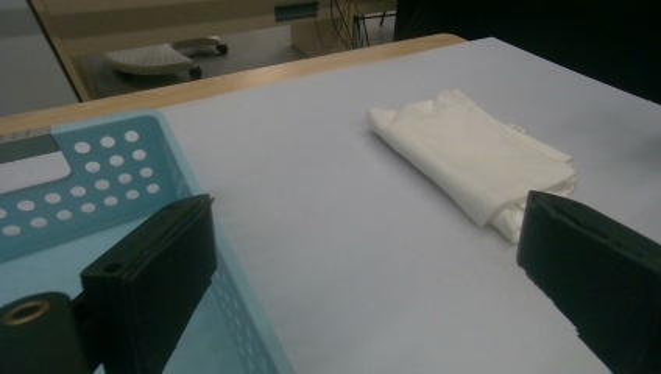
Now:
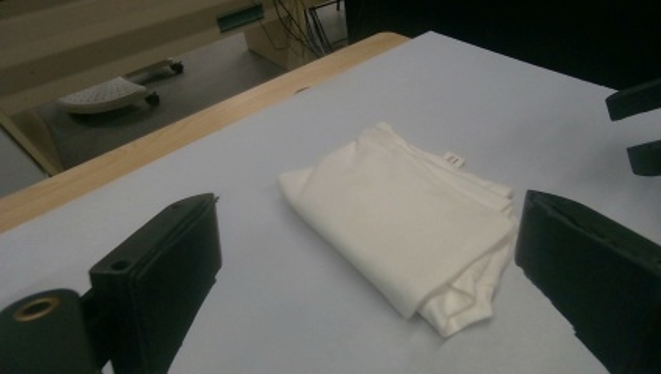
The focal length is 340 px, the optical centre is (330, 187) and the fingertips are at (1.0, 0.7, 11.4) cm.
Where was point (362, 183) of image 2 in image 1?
[442, 126]
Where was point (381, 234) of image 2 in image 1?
[461, 161]
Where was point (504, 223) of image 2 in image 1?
[567, 170]
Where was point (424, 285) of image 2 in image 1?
[501, 196]
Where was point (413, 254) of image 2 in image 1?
[490, 178]
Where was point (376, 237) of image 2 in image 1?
[457, 162]
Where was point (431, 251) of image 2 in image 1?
[504, 178]
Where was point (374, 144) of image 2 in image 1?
[452, 101]
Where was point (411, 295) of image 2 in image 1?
[489, 202]
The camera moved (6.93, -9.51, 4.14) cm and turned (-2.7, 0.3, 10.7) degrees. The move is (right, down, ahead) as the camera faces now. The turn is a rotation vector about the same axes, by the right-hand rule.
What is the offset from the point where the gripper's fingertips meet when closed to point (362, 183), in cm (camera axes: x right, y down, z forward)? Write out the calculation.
Match in image 1: (442, 126)
Lens distortion: small
Corrected for the turn = (442, 126) rotated by (2.7, -0.3, -10.7) degrees = (426, 90)
Parallax in y = 90 - 183 = -93 px
Pixels from centre = 90 - 187 = -97 px
Depth = (focal length × move down - pixels from centre × move ahead) / parallax = (340 × (-9.51) - (-97) × 4.14) / (-93) = (-3233.4 - (-401.58)) / (-93) = -2831.82 / (-93) = 30.4 cm
Right of the camera = (x - centre x) × depth / focal length = (362 - 330) × 30.4 / 340 = 2.9 cm
Down from the camera = (y - centre y) × depth / focal length = (183 - 187) × 30.4 / 340 = -0.4 cm
From the fingertips = (right, down, depth) - fingertips = (2.9, -0.4, 30.4) - (1.0, 0.7, 11.4) = (1.9, -1.1, 19.0) cm
Would the fingertips close on that exact spot? no
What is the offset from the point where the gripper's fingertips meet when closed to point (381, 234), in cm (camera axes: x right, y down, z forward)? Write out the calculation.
Match in image 1: (461, 161)
Lens distortion: small
Corrected for the turn = (461, 161) rotated by (2.7, -0.3, -10.7) degrees = (451, 121)
Parallax in y = 121 - 234 = -113 px
Pixels from centre = 121 - 187 = -66 px
Depth = (focal length × move down - pixels from centre × move ahead) / parallax = (340 × (-9.51) - (-66) × 4.14) / (-113) = (-3233.4 - (-273.24)) / (-113) = -2960.16 / (-113) = 26.2 cm
Right of the camera = (x - centre x) × depth / focal length = (381 - 330) × 26.2 / 340 = 3.9 cm
Down from the camera = (y - centre y) × depth / focal length = (234 - 187) × 26.2 / 340 = 3.6 cm
From the fingertips = (right, down, depth) - fingertips = (3.9, 3.6, 26.2) - (1.0, 0.7, 11.4) = (2.9, 2.9, 14.8) cm
Would the fingertips close on that exact spot? no
